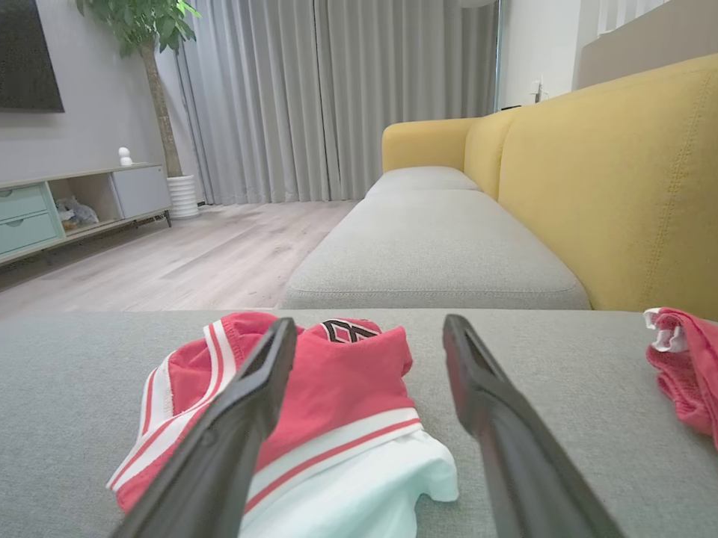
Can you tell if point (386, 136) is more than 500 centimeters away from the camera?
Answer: No
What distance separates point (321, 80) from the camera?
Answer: Approx. 137.0 inches
